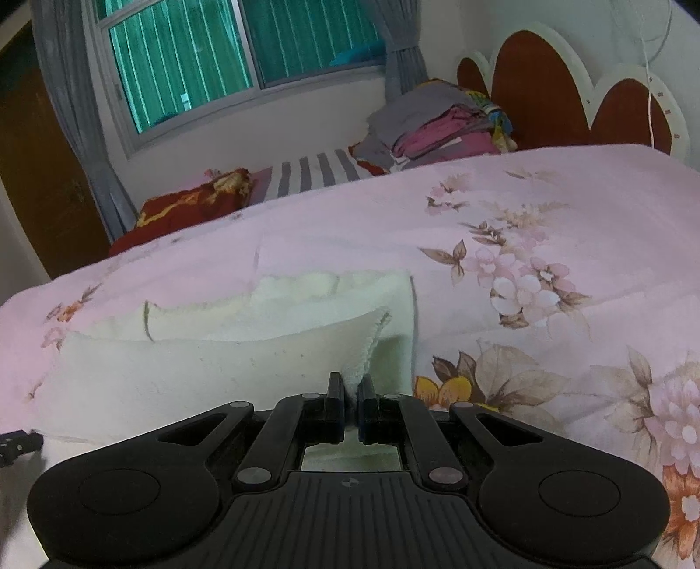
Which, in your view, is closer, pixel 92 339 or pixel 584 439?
pixel 584 439

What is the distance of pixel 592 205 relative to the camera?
315mm

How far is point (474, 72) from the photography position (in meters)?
1.268

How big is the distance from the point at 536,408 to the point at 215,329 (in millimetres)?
256

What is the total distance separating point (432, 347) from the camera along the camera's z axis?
0.218 meters

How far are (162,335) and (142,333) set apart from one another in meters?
0.031

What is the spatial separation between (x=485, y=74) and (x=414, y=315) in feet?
5.174

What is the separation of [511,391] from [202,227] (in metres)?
0.474

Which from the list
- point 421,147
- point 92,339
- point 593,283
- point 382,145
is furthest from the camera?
point 382,145

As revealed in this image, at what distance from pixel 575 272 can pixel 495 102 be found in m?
1.410

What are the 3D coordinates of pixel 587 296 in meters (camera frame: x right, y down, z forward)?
(0.196, -0.006, 0.217)

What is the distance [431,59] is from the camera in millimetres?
1418

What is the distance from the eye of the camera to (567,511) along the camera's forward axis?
39mm

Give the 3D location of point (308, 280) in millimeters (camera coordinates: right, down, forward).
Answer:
(-38, -20, 294)

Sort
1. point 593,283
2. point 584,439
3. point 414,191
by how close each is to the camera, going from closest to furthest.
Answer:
point 584,439
point 593,283
point 414,191

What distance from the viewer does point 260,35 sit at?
129.0cm

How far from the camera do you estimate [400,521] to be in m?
0.045

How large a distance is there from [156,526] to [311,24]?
203.4cm

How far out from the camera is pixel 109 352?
0.883ft

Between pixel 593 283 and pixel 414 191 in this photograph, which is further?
pixel 414 191

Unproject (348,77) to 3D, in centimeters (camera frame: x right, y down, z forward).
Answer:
(-0.8, -123.9, 148.8)

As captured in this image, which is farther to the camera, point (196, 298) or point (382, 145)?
point (382, 145)

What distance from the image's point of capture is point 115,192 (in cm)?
148.2
